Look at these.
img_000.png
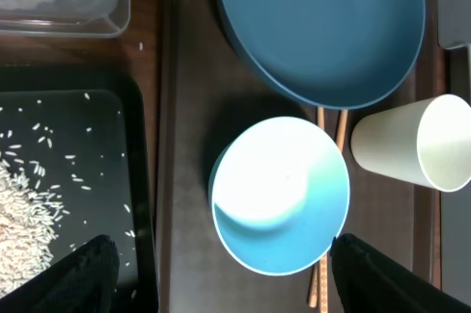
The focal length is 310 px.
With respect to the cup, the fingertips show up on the left side of the frame.
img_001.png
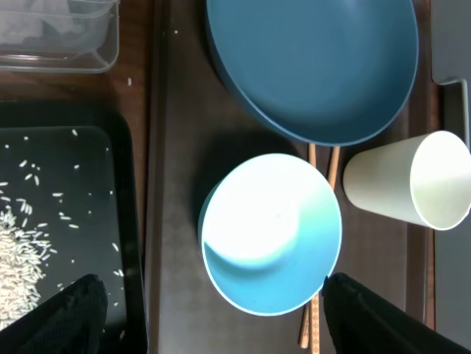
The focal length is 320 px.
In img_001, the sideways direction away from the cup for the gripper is left.
